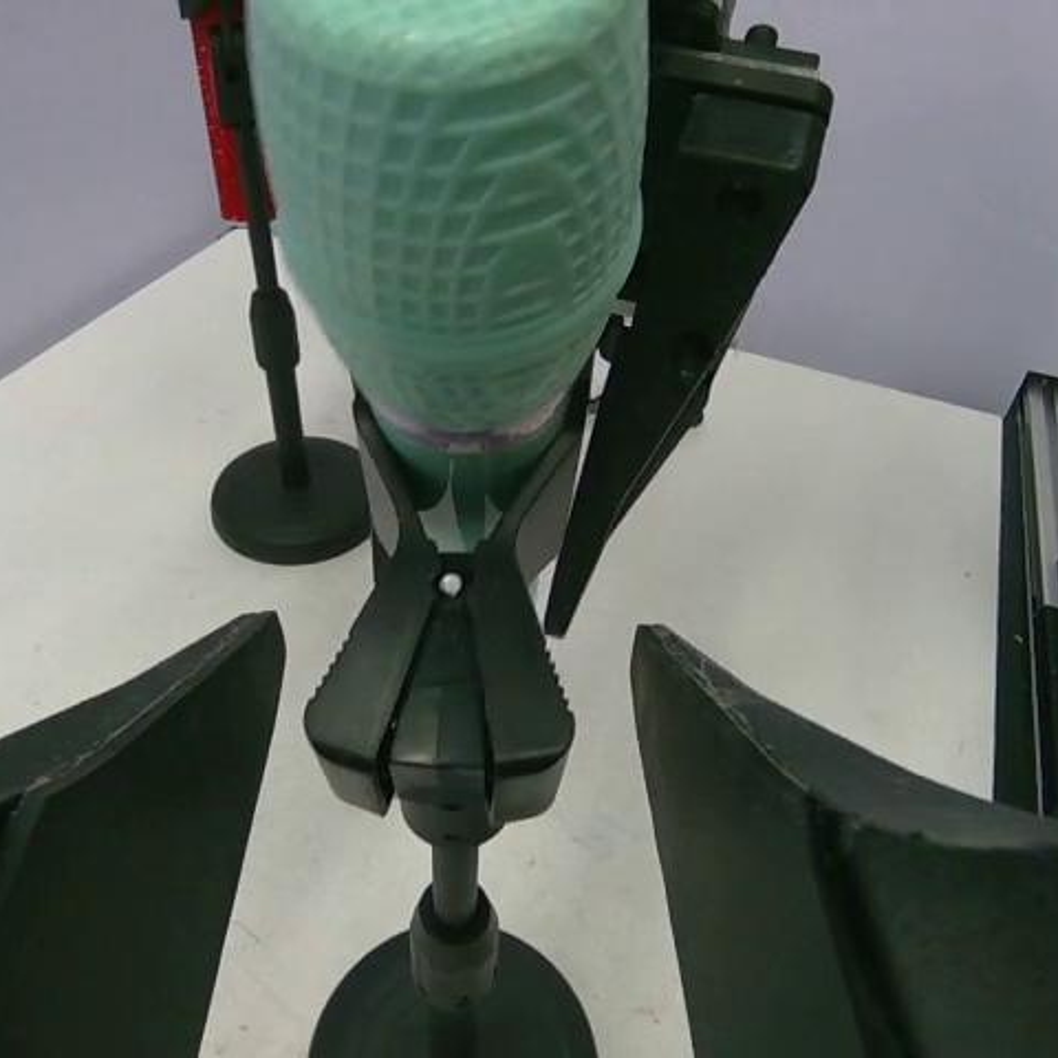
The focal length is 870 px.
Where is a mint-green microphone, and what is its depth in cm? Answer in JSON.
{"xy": [452, 142], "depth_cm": 8.1}
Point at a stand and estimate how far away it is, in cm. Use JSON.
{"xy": [292, 501], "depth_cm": 53.8}
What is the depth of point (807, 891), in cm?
6.9
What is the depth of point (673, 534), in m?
0.55
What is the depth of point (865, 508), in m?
0.57
